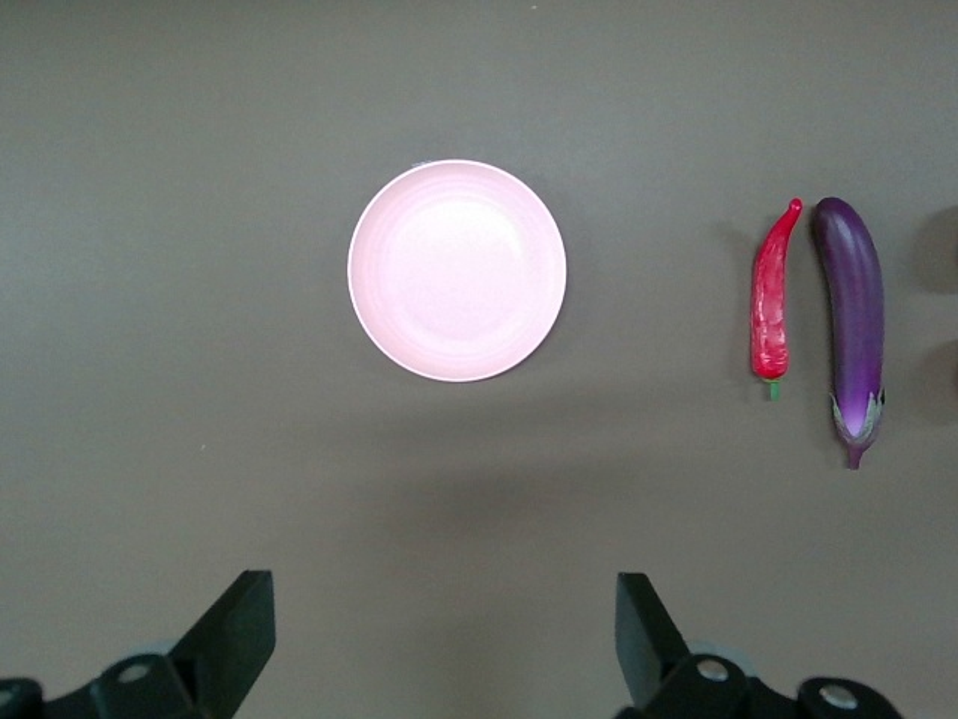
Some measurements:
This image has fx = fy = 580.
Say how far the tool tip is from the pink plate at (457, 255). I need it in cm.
40.8 cm
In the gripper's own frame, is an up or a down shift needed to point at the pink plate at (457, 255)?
up
